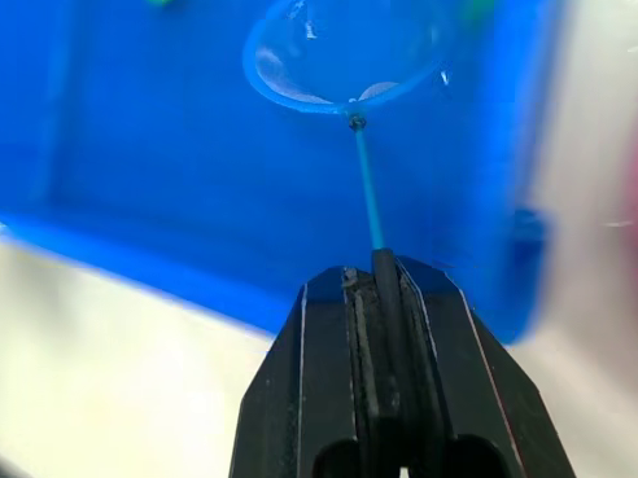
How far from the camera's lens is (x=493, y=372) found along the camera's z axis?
61 mm

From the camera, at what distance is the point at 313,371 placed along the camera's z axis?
6.2cm

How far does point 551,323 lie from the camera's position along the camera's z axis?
155 mm

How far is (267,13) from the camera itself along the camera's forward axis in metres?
0.195

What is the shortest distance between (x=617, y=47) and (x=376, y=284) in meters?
0.124

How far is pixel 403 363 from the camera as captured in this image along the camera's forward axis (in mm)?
65

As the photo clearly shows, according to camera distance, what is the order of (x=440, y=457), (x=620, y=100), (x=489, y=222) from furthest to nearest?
(x=620, y=100) > (x=489, y=222) > (x=440, y=457)

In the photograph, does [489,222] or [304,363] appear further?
[489,222]

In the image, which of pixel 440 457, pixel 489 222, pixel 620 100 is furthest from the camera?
pixel 620 100

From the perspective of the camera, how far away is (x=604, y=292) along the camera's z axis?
0.147 meters

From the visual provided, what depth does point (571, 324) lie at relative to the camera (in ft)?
0.500

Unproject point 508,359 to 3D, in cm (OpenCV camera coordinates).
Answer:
(2.4, 1.5, 6.4)

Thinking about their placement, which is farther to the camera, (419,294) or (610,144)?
(610,144)

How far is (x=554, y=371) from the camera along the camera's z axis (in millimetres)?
154

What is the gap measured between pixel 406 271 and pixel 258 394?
3.2 centimetres

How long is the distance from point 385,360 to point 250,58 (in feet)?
0.499

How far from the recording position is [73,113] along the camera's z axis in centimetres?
27.4

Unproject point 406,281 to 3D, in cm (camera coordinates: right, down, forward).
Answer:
(1.4, 0.7, 7.9)

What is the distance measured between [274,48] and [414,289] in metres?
0.138

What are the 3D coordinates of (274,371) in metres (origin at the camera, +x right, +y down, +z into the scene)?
(-0.006, 0.017, 0.064)

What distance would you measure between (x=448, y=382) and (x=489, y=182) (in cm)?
5.4

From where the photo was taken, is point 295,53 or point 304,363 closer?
point 304,363
